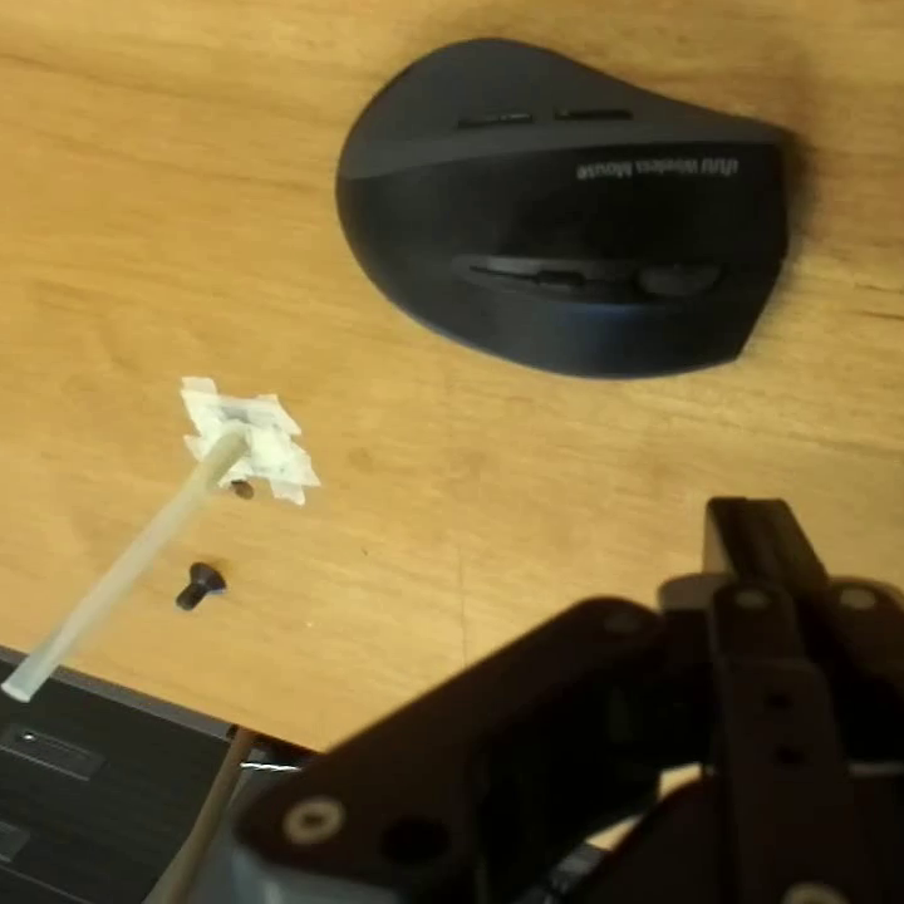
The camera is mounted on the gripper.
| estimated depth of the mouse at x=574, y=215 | 17.4 centimeters |
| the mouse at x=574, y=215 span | 9.5 centimeters |
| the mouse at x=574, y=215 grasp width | 6.1 centimeters |
